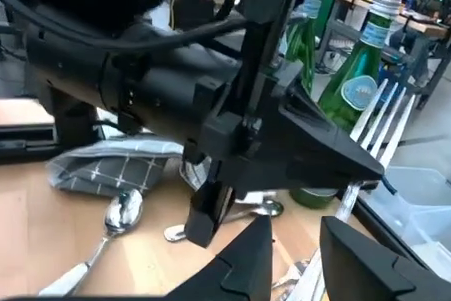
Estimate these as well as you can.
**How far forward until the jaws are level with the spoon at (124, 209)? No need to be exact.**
27 cm.

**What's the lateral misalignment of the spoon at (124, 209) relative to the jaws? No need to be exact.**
18 cm left.

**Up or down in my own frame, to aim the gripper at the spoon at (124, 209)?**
Down.

